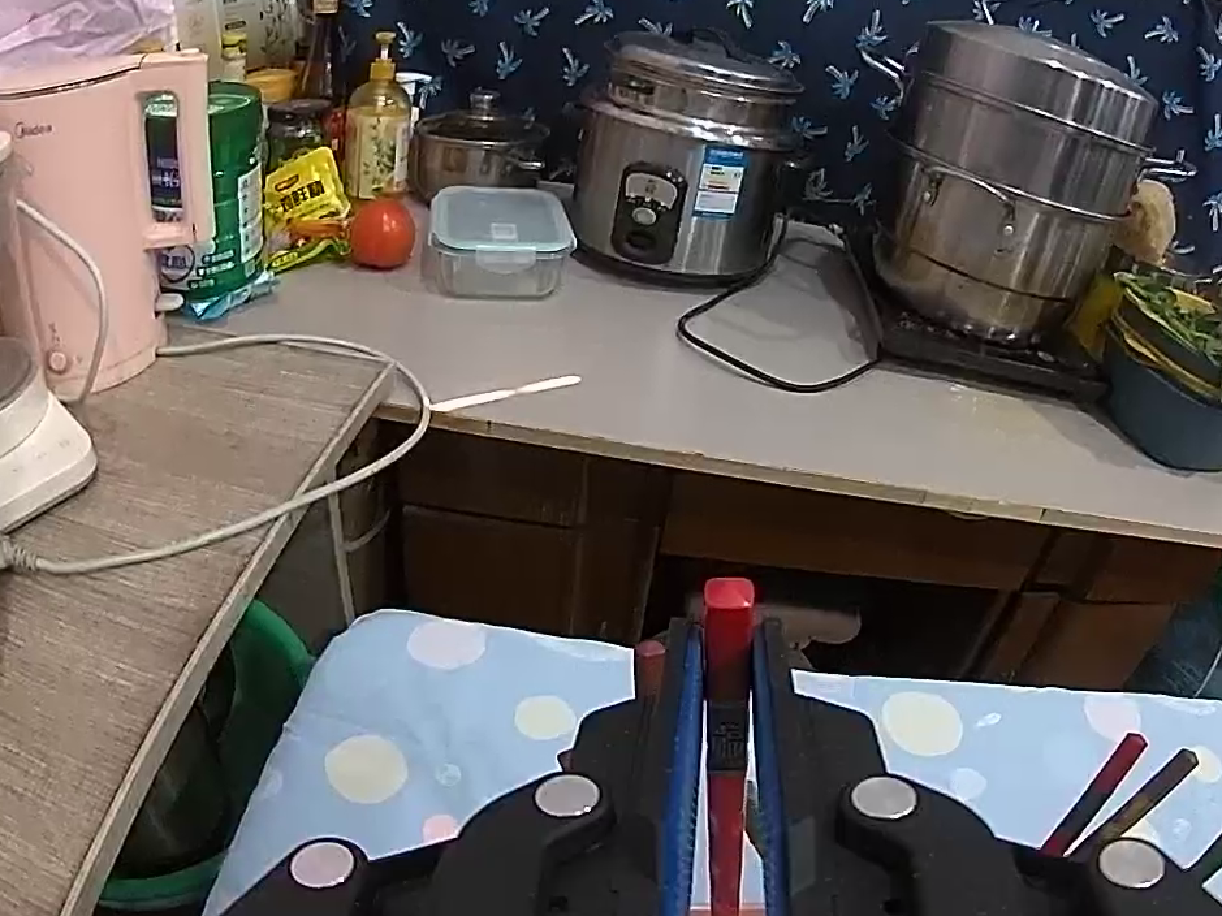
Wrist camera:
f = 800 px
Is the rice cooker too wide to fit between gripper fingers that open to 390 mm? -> no
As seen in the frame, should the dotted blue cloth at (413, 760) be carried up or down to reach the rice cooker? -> up
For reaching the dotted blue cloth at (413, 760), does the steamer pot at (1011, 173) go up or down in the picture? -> down
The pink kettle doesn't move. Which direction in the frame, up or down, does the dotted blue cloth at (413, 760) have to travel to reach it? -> up
